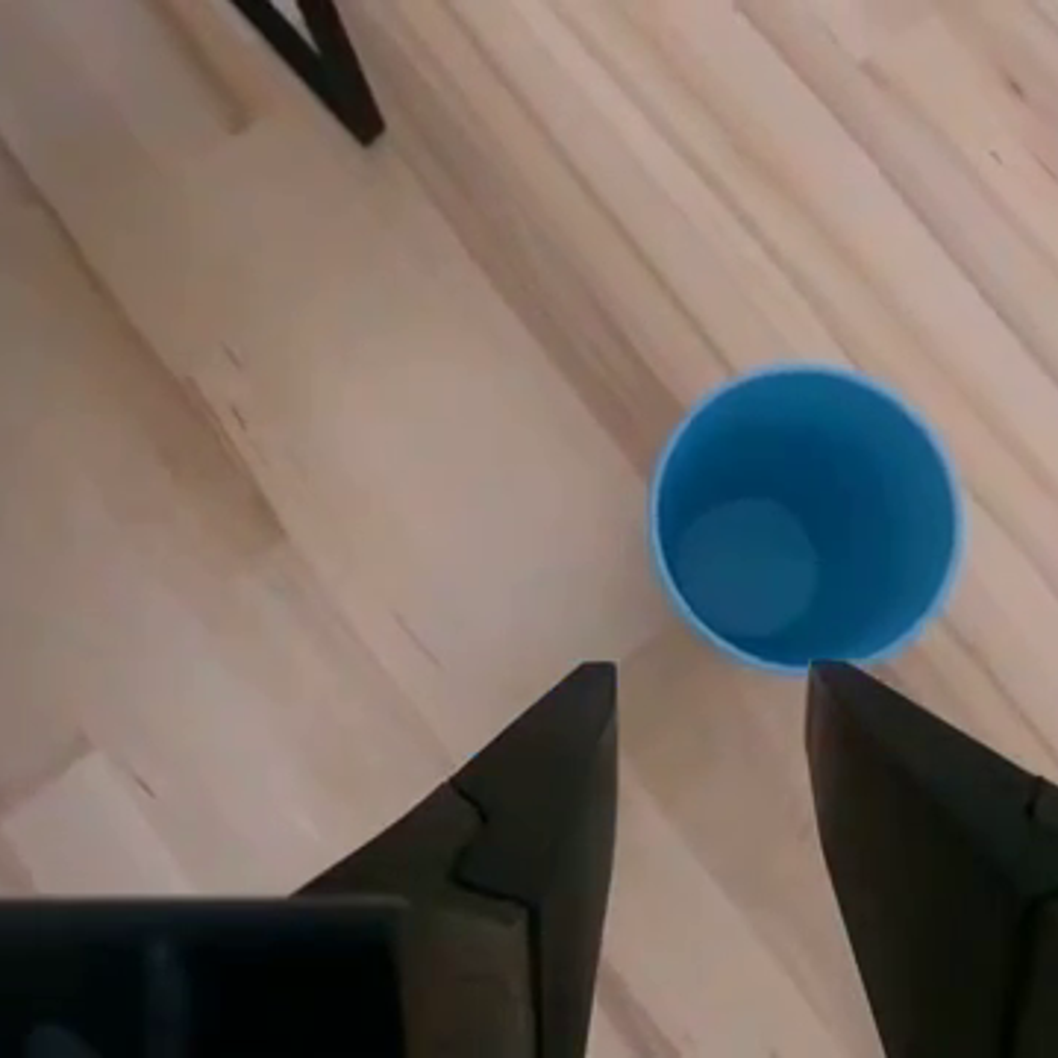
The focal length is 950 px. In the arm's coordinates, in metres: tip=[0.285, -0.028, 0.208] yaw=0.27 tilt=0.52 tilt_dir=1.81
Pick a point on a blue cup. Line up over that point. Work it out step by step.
Blue cup: pixel (806, 515)
Going straight down, the gripper lands at: (655, 693)
Offset right in the image ≈ 0.053 m
Offset up in the image ≈ 0.061 m
Image right, in the arm's axes = (cos(yaw), sin(yaw)) = (cos(0.27), sin(0.27)) = (0.964, 0.267)
Image up, in the arm's axes = (-sin(yaw), cos(yaw)) = (-0.267, 0.964)
Move = offset right × image right + offset up × image up = 0.053 × (0.964, 0.267) + 0.061 × (-0.267, 0.964) = (0.035, 0.073) m
Goal = tip + move = (0.285, -0.028) + (0.035, 0.073) = (0.320, 0.045) m
Distance to move = √(0.035² + 0.073²) = 0.081 m
Lined up before the move (within 0.02 m)? 0.081 ≥ 0.02, so no
